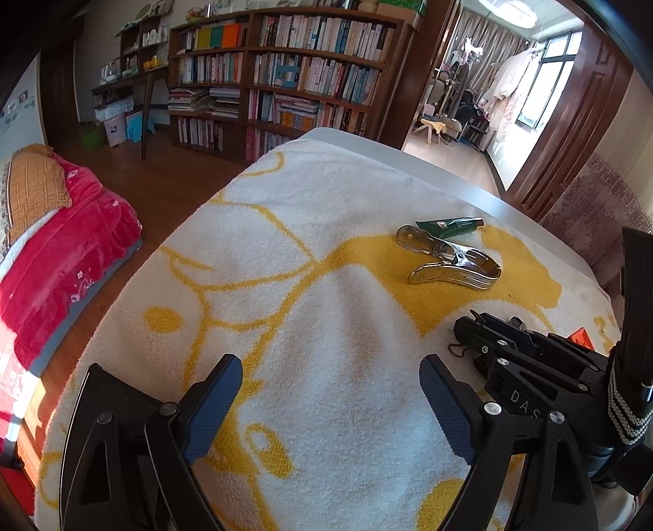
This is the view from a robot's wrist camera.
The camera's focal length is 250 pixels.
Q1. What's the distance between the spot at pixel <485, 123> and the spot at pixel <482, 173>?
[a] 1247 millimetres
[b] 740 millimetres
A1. [a]

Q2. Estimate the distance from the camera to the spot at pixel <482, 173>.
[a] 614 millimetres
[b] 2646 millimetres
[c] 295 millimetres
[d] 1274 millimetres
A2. [b]

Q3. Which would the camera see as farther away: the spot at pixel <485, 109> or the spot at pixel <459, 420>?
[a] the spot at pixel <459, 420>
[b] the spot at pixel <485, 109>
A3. [b]

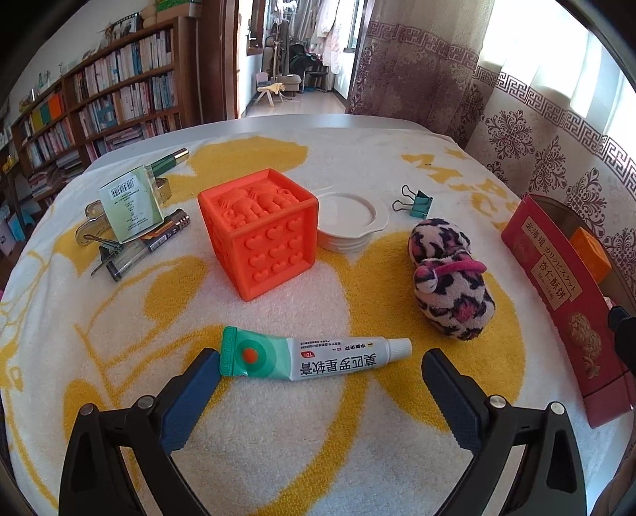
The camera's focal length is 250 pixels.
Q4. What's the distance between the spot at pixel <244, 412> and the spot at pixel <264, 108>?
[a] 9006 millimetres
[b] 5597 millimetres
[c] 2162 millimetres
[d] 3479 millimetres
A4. [d]

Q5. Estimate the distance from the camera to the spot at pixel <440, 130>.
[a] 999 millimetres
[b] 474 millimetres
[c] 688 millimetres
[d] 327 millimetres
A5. [b]

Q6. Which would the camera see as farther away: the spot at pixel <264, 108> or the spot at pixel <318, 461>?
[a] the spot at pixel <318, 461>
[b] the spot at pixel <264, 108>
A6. [b]

